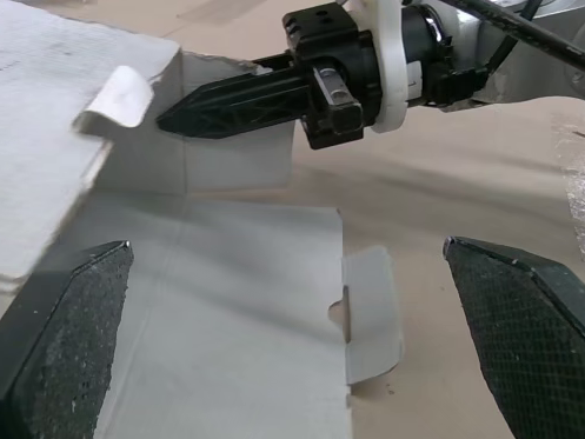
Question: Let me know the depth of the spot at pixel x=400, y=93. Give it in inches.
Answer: Close to 8.1 inches.

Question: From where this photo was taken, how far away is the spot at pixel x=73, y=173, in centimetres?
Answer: The depth is 12.8 centimetres.

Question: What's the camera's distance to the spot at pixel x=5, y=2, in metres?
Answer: 0.199 metres or so.

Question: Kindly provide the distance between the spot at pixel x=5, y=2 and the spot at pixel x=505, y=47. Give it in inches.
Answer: About 8.8 inches.

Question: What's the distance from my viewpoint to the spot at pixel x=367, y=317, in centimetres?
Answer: It's 20.3 centimetres away.

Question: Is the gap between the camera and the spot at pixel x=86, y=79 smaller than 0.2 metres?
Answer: yes

